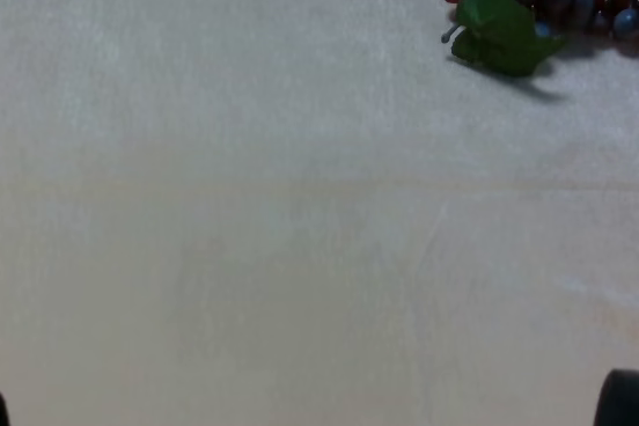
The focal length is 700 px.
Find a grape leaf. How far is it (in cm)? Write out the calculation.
Location: (502, 35)
Endpoints: (456, 16), (549, 55)
Apparent span = sqrt((549 - 456)^2 + (55 - 16)^2) = 101 px
Physical span ≈ 6.5 cm
Depth = focal length * physical span / apparent span = 700 * 6.5 / 101 = 45.0 cm
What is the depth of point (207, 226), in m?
0.399
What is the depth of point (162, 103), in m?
0.456
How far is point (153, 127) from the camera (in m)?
0.443
